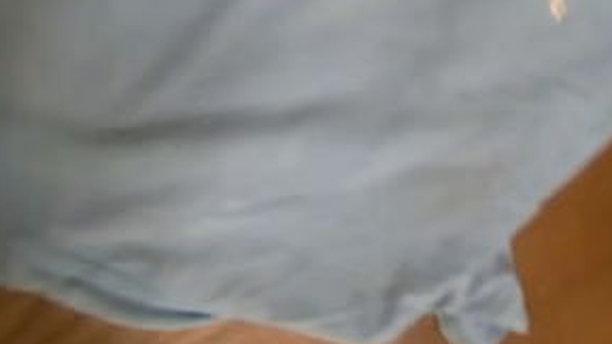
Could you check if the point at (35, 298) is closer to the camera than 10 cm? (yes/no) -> No.
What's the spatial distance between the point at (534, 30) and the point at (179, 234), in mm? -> 178 mm.
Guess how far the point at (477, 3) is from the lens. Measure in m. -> 0.287 m.
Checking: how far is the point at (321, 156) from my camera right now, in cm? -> 29.6 cm.
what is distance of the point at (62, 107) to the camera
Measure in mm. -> 257 mm.
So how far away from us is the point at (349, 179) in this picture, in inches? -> 12.0 in.
